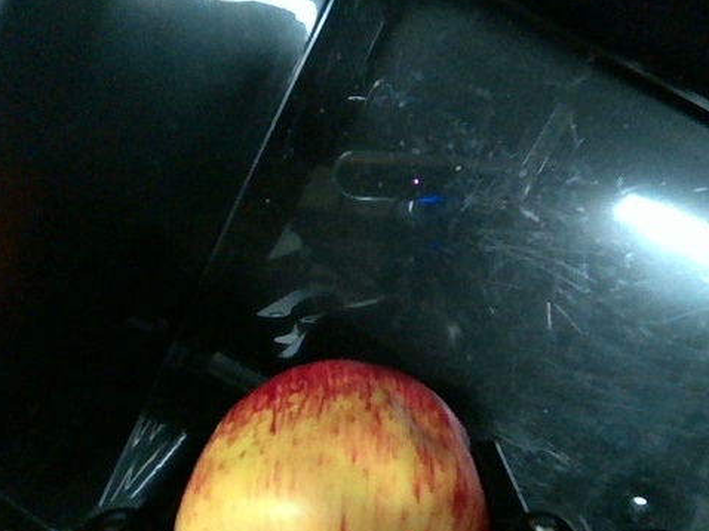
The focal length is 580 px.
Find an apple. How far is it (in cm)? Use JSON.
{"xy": [332, 509], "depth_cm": 10.5}
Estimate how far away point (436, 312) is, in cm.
16.9
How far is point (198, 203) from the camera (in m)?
0.149
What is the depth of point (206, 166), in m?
0.143
